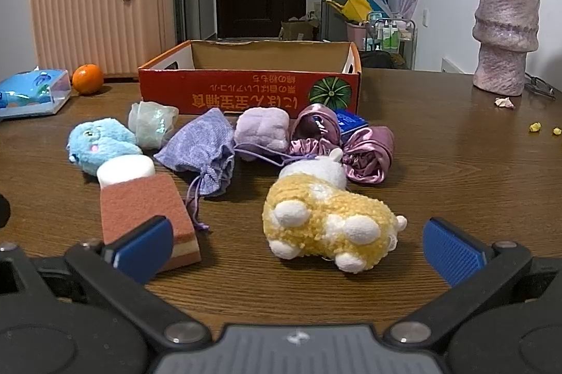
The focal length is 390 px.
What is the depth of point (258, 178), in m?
0.395
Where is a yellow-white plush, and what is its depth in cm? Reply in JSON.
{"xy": [329, 218], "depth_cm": 26.4}
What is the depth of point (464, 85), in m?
0.711
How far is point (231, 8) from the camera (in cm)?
482.7
